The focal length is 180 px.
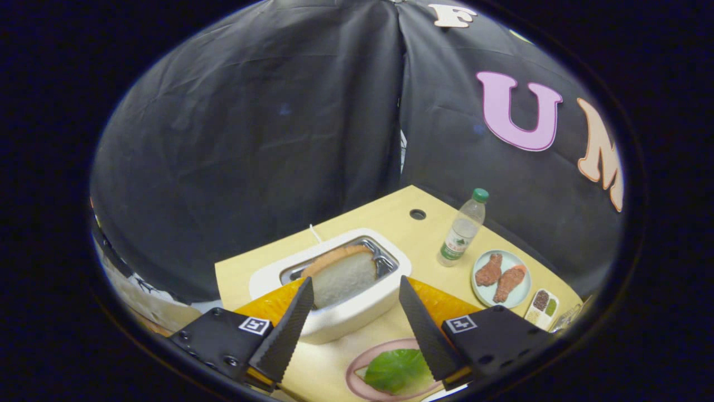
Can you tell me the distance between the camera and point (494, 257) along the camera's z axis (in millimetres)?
377

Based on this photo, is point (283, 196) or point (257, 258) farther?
point (283, 196)

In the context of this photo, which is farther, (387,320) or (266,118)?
(266,118)

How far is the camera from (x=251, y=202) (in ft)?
1.85

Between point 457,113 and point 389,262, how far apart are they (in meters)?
0.61

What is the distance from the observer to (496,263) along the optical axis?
0.36 meters

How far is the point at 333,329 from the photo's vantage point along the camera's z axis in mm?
168

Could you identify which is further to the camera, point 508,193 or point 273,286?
point 508,193

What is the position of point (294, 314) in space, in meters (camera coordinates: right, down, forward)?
(-0.042, 0.075, 0.089)

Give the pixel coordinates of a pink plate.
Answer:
(357,365)

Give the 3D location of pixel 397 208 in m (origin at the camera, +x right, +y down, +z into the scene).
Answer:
(0.117, 0.001, 0.596)

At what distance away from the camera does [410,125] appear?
2.156 ft

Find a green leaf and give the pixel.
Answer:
(397, 369)

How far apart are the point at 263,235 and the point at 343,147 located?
500mm

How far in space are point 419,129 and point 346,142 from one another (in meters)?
0.29

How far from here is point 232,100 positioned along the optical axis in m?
0.34

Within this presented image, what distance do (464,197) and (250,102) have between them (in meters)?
0.83

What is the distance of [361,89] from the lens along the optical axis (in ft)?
1.73

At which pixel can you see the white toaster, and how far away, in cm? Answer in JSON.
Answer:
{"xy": [357, 312], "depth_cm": 16.9}

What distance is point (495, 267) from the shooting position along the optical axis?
35.1cm
